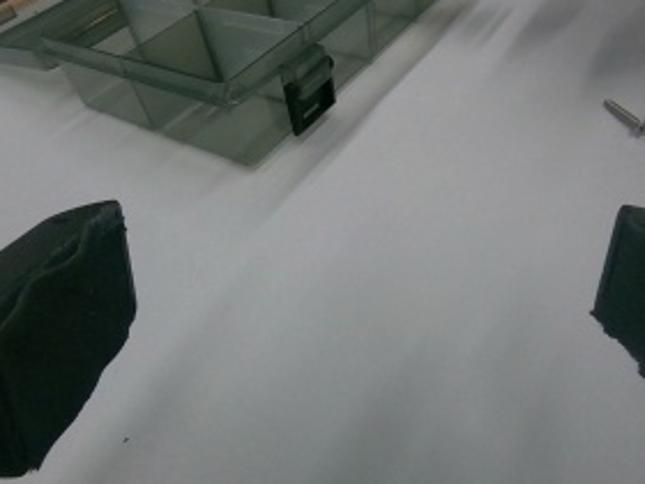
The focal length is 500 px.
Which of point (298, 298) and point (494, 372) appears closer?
point (494, 372)

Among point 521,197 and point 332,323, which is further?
point 521,197

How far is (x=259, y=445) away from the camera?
13.5 cm

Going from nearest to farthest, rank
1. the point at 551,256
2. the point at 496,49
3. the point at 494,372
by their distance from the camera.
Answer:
the point at 494,372, the point at 551,256, the point at 496,49

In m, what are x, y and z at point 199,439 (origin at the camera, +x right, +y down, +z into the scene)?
(-0.034, 0.055, 0.139)

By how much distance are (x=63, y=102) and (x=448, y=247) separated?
232mm

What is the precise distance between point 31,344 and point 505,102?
0.210 m

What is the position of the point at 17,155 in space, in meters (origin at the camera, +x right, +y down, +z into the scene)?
(-0.153, -0.043, 0.252)

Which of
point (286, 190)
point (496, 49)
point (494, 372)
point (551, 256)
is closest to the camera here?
point (494, 372)

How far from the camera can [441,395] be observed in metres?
0.137

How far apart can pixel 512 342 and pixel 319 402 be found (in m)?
0.059

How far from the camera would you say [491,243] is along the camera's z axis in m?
0.170

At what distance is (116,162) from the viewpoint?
235 mm

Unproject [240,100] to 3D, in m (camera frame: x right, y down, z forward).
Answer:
(-0.031, -0.053, 0.188)

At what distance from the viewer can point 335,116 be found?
0.764ft

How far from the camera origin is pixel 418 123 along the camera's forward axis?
22.0 centimetres

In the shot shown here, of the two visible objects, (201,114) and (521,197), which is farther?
(201,114)

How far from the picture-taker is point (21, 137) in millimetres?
263

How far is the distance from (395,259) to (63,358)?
116mm

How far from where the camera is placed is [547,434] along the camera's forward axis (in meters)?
0.126

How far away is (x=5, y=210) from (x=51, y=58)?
3.29 inches

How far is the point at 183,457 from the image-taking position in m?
0.136

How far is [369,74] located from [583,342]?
0.545ft
